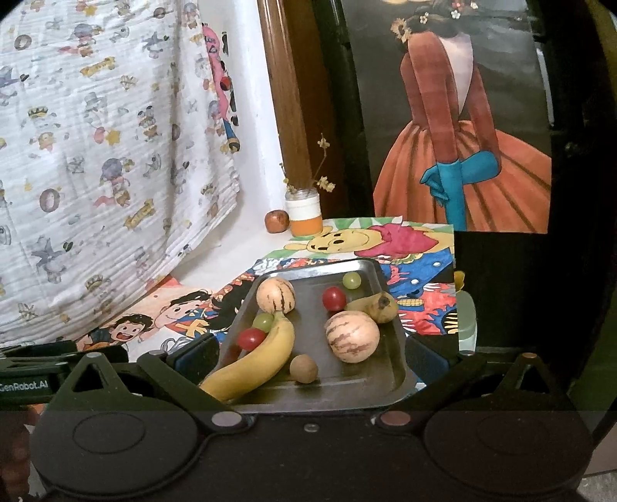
[request] From the camera's view, which side of the reddish round fruit at [277, 221] faces away from the short bruised banana at [376, 306], right or left, so a sideways reach there won't hit the short bruised banana at [376, 306]?
[reply] left
[request] Wiping the photo from its right edge toward its left edge, which gets reached sooner, the short bruised banana at [376, 306] or the red cherry tomato at [251, 339]?
[reply] the short bruised banana
[request] A crop window is centered on the striped tan melon. To re-center it on the red cherry tomato at [251, 339], which way should it slide, right or left?
[reply] left
[request] With pixel rows counted downward from the top edge, which has the larger row number, the short bruised banana at [376, 306] or the white-and-orange jar?
[reply] the short bruised banana
